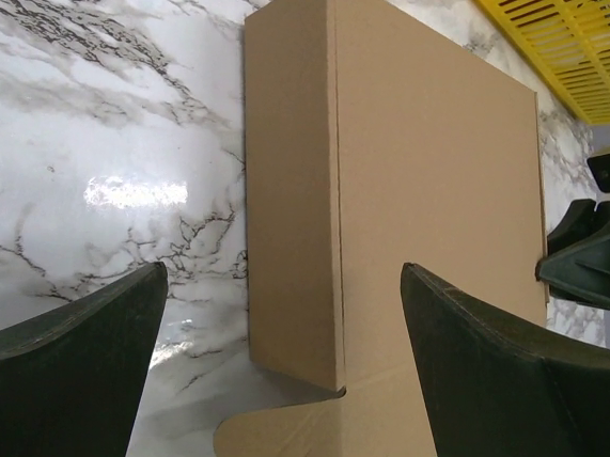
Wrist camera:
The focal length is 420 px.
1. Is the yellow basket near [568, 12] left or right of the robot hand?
Hmm, right.
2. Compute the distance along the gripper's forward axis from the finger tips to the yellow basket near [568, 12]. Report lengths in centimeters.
That'd be 33 cm.
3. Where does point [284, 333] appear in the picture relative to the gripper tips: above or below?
In the picture, point [284, 333] is below the gripper tips.
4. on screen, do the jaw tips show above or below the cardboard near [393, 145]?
In the picture, the jaw tips are below the cardboard near [393, 145].
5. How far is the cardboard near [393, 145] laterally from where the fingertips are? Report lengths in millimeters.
Estimate: 53 mm right.
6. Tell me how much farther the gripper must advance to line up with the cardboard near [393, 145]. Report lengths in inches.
About 3 in.
